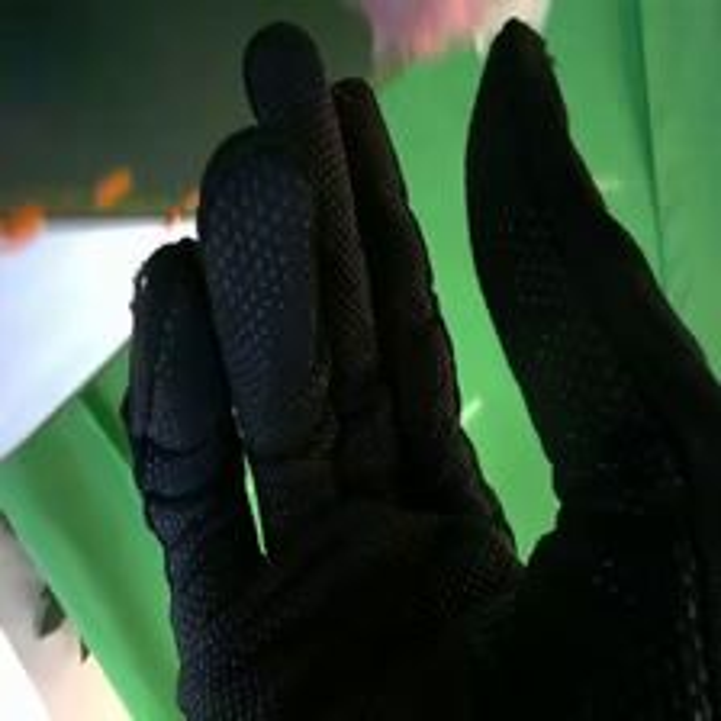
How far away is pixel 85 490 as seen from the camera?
2.722 feet

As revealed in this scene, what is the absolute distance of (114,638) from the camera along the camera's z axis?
2.805 feet

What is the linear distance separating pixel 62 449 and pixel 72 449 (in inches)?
0.71

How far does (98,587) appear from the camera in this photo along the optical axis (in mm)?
841

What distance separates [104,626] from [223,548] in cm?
100.4

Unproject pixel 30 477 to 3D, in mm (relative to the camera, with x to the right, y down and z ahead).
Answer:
(-733, 149, 793)

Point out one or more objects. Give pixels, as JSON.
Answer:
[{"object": "blurred pink bloom", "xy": [423, 24]}]

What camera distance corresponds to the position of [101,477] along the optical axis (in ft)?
2.750

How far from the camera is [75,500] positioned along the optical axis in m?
0.823

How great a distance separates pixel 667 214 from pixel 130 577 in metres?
1.341

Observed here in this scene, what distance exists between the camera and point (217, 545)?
0.090m

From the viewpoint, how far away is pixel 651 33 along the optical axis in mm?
764

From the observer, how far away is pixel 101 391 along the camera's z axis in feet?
2.719

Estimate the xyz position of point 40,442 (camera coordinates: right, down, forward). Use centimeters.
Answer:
(-71.8, 10.6, 80.0)
